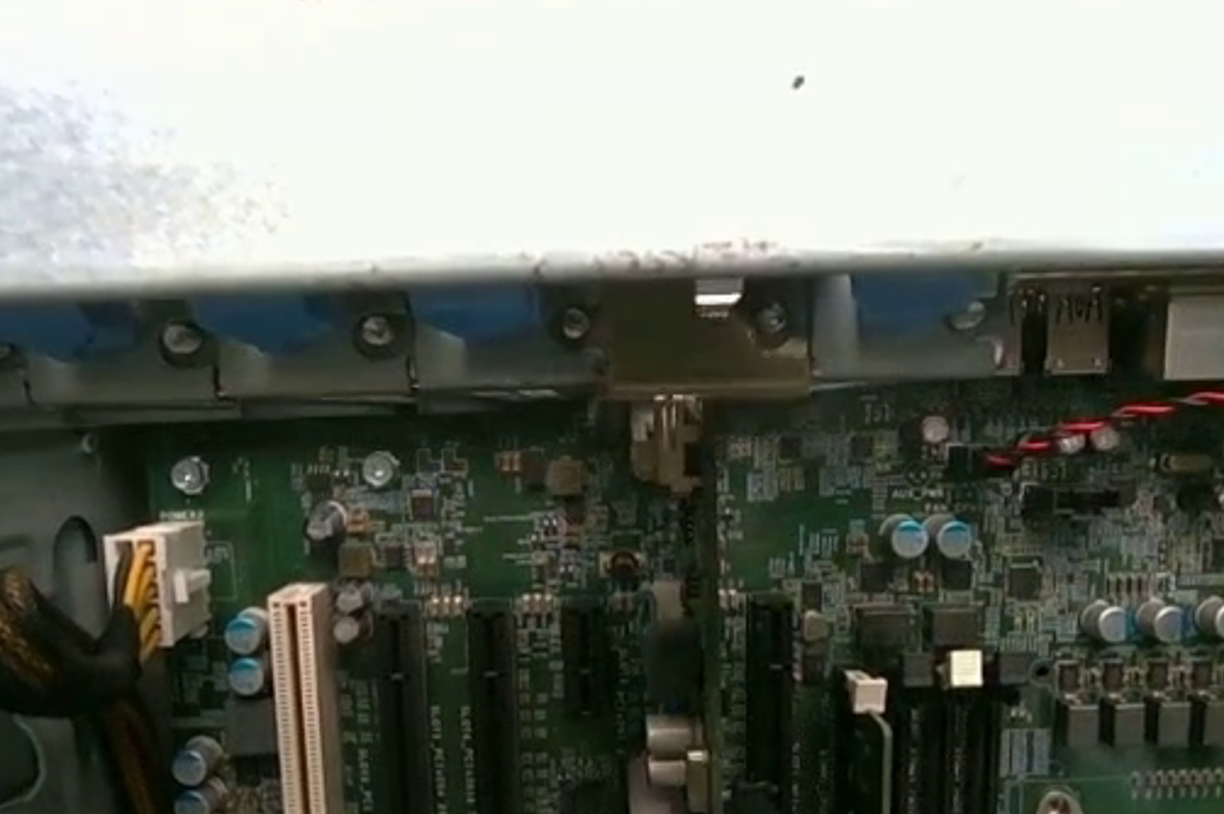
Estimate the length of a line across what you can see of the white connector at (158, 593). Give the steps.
Physical span ≈ 2.4 cm
Edges: (151, 526), (165, 644)
Span in the image = √((165 − 151)² + (644 − 526)²) = 119 px
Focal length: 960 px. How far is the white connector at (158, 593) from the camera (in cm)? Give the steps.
Depth = focal length × physical span ÷ span in the image = 960 × 2.4 ÷ 119 = 19.4 cm
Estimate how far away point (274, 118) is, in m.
0.06
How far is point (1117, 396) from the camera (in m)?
0.20
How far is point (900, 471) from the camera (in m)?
0.21
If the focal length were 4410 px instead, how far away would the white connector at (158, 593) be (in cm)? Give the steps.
Depth = focal length × physical span ÷ span in the image = 4410 × 2.4 ÷ 119 = 88.9 cm
